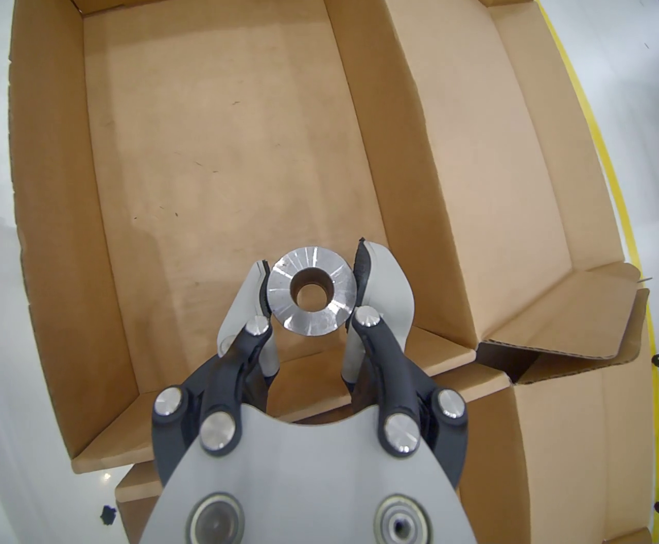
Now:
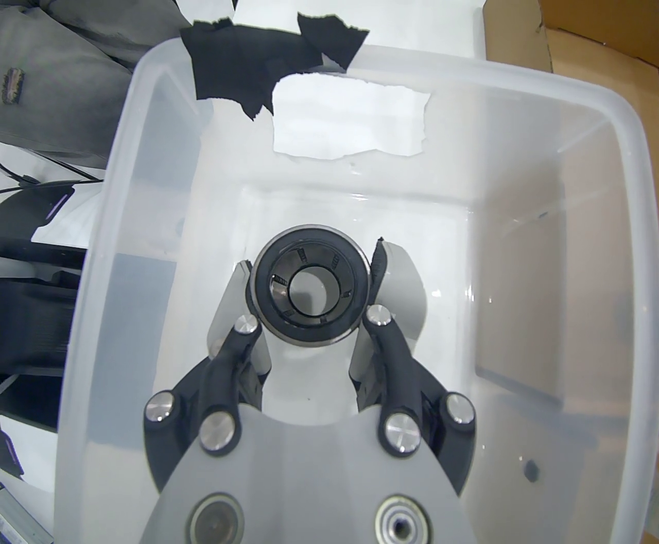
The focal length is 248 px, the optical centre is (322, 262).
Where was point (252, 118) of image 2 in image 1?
out of view
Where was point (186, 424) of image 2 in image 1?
on the gripper
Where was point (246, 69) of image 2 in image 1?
out of view
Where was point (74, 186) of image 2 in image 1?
out of view
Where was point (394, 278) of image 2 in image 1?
moved
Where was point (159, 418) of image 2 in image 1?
on the gripper
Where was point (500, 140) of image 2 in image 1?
out of view
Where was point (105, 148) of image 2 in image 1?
out of view
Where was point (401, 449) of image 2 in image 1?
on the gripper
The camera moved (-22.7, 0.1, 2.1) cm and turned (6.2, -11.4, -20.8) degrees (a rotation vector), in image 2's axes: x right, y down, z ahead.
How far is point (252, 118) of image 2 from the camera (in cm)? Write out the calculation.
Same point in image 1: out of view, so can't triangulate
Depth by eye ~ 11.3 cm
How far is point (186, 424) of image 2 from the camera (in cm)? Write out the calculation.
Same point in image 1: it moves with the camera, so can't triangulate
Depth by eye ~ 6.7 cm
